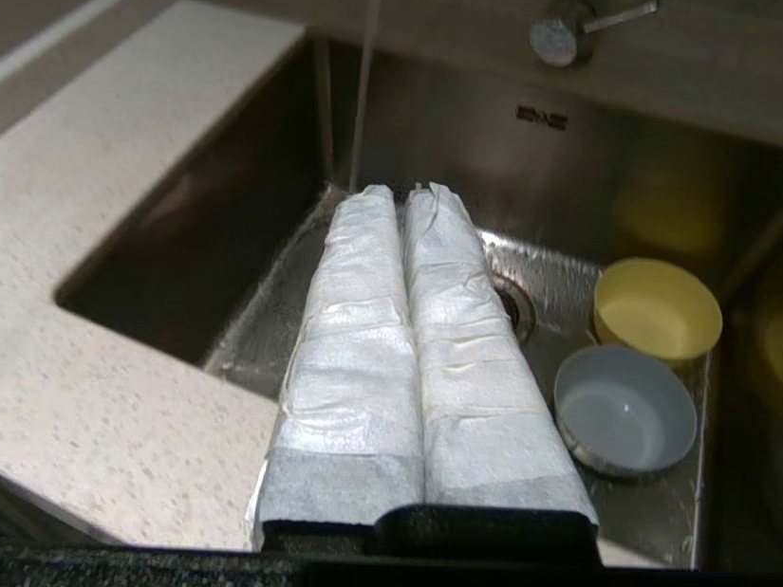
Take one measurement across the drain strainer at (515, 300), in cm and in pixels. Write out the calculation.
Actual size ≈ 7.3 cm
Edge pixels: (504, 275), (530, 333)
Apparent size = √((530 − 504)² + (333 − 275)²) = 64 px
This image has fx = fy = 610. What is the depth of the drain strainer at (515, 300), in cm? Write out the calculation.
Distance = focal length × actual size / apparent size = 610 × 7.3 / 64 = 69.6 cm
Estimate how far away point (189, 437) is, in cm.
35.0
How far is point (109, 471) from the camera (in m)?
0.34
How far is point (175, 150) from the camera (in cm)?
52.0
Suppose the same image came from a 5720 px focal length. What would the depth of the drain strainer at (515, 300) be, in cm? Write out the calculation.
Distance = focal length × actual size / apparent size = 5720 × 7.3 / 64 = 652.4 cm
